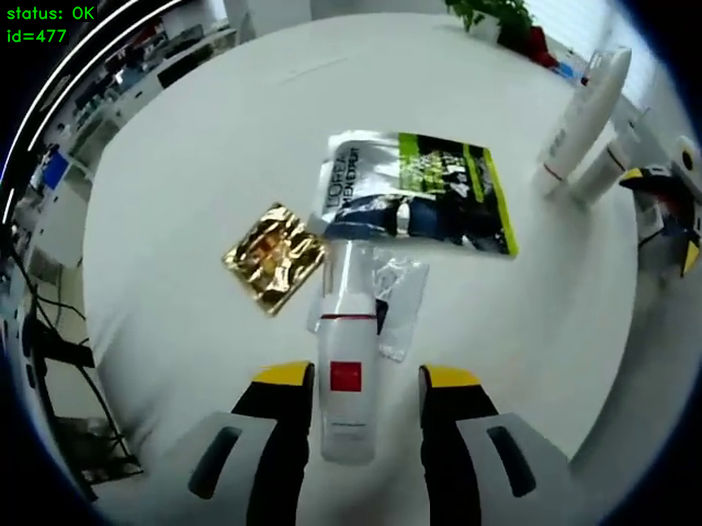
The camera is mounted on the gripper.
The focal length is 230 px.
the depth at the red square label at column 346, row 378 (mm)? 101 millimeters
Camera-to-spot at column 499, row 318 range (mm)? 136 millimeters
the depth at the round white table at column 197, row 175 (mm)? 201 millimeters
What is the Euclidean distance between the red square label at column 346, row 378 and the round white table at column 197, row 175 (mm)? 248 millimeters
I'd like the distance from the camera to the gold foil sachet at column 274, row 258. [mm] 159 millimeters
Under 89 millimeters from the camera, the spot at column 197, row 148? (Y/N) N
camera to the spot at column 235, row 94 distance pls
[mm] 274 millimeters
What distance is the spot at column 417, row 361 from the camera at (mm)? 131 millimeters
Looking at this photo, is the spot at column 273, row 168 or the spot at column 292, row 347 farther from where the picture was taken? the spot at column 273, row 168
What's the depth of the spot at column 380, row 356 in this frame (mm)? 133 millimeters
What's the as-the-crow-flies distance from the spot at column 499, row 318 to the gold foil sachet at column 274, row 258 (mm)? 164 millimeters
